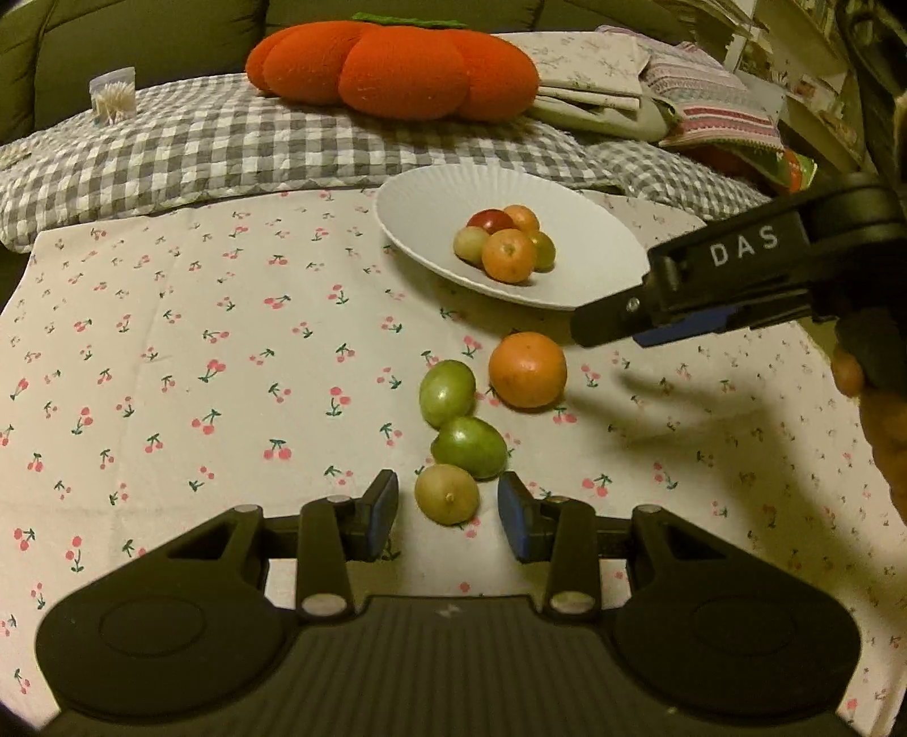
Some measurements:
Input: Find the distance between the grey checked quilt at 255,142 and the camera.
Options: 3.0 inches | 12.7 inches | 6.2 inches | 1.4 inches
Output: 12.7 inches
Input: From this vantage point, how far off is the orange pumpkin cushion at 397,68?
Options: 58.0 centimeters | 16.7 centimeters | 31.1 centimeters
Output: 31.1 centimeters
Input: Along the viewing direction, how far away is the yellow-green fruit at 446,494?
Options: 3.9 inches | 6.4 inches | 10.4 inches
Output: 6.4 inches
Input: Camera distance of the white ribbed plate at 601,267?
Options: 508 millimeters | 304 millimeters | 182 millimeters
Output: 304 millimeters
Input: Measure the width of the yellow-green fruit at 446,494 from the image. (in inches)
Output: 1.0 inches
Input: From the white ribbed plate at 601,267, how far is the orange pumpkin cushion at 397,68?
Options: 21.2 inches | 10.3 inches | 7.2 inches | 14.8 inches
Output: 10.3 inches
